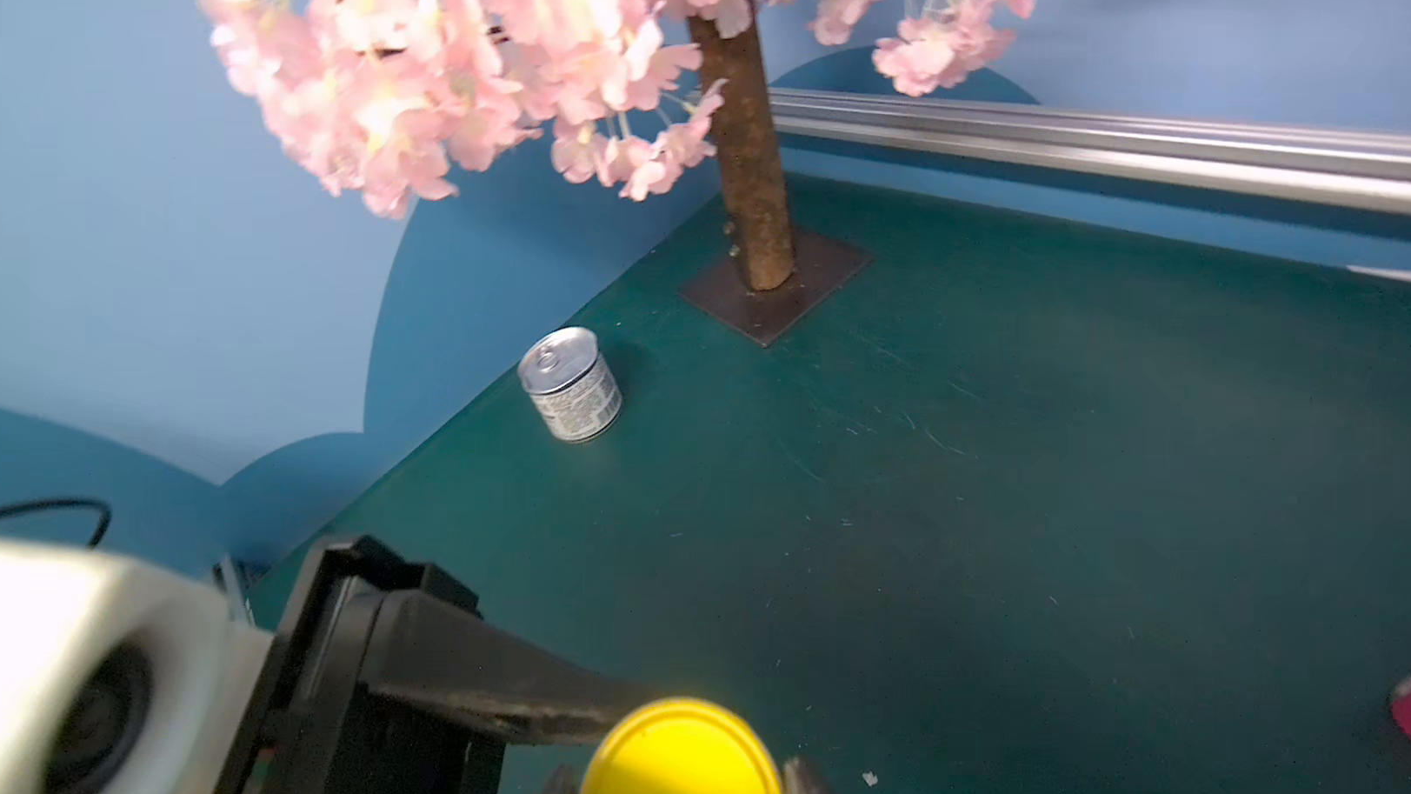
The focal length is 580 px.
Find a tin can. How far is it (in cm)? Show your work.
Location: (568, 382)
Edges: (546, 336), (596, 435)
Apparent span = sqrt((596 - 546)^2 + (435 - 336)^2) = 111 px
Real span: about 9.7 cm
Depth = focal length * real span / apparent span = 580 * 9.7 / 111 = 50.7 cm
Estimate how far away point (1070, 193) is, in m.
0.504
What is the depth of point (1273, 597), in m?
0.299
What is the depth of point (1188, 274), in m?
0.442
